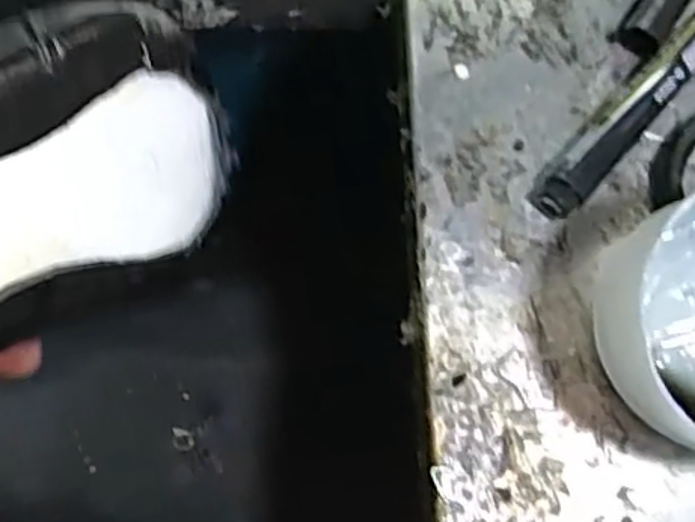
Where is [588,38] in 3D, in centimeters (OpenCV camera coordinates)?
(9.8, -9.1, 35.8)

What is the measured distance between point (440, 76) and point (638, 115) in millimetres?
76

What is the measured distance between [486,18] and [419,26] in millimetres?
28

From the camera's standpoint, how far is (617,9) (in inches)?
14.26

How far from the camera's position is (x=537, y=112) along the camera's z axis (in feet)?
1.14

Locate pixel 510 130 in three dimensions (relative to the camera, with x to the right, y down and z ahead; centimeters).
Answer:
(6.3, -5.2, 34.3)

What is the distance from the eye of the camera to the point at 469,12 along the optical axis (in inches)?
13.97

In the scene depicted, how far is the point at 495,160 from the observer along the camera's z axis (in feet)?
1.11

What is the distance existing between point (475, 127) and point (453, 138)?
0.01 metres

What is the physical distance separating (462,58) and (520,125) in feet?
0.12

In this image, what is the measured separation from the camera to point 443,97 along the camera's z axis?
13.52 inches

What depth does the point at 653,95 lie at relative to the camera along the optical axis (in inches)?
13.23

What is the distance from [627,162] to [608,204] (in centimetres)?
1.9

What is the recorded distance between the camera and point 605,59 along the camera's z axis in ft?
1.17

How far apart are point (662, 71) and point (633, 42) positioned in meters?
0.02

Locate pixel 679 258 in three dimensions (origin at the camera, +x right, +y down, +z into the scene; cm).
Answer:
(12.2, -0.1, 33.2)

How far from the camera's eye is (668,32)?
0.35m

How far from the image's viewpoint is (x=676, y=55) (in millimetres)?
344
